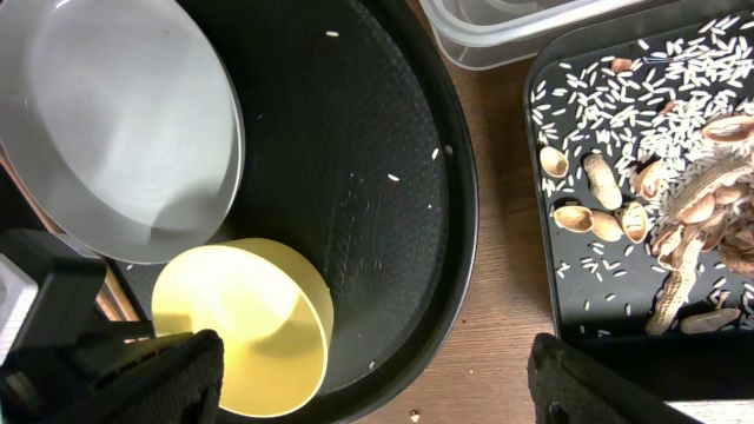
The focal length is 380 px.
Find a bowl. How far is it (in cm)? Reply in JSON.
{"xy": [239, 287], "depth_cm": 27.4}
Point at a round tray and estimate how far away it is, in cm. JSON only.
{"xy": [349, 99], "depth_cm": 22.2}
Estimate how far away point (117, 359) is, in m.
0.196
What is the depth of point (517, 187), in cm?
21.9
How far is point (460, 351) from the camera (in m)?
0.258
